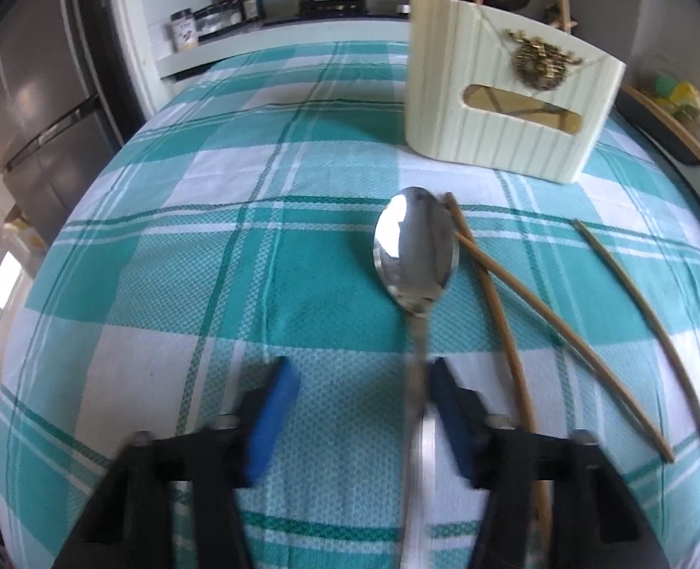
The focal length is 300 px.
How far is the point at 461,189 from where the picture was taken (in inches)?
7.32

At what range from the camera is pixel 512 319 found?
5.13 inches

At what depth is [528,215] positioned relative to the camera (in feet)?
0.564

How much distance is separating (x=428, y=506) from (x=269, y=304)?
11.5 cm

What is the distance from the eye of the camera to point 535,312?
131mm

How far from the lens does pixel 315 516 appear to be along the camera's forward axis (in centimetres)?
8.8

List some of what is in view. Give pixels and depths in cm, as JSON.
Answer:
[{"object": "cream utensil holder", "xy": [503, 104], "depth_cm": 15.5}, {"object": "steel spoon", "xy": [415, 254], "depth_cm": 14.0}]

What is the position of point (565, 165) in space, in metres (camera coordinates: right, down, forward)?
(0.170, -0.095, 0.179)

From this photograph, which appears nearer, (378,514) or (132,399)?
(378,514)

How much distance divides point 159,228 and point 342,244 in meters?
0.133

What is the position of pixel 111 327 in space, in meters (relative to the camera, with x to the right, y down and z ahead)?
(-0.143, 0.025, 0.136)

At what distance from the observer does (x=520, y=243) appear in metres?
0.158

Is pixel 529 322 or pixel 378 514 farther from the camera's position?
pixel 529 322

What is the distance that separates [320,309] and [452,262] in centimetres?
6.6

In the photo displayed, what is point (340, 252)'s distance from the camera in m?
0.158

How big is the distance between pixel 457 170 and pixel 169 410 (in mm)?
232

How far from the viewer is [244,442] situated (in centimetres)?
7.1

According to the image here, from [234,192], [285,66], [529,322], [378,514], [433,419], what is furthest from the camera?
[285,66]
